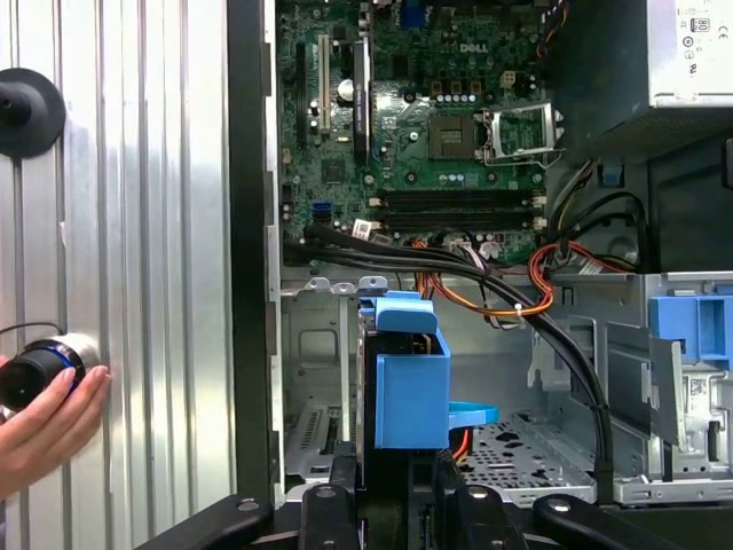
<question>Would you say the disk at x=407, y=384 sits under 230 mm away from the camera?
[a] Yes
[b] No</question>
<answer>a</answer>
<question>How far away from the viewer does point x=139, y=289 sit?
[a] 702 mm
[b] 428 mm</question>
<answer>b</answer>
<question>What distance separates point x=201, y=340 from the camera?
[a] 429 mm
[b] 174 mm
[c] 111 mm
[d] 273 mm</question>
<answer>a</answer>
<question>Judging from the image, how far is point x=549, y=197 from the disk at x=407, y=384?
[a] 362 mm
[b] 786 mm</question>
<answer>a</answer>
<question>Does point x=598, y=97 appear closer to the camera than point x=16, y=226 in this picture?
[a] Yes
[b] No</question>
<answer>a</answer>
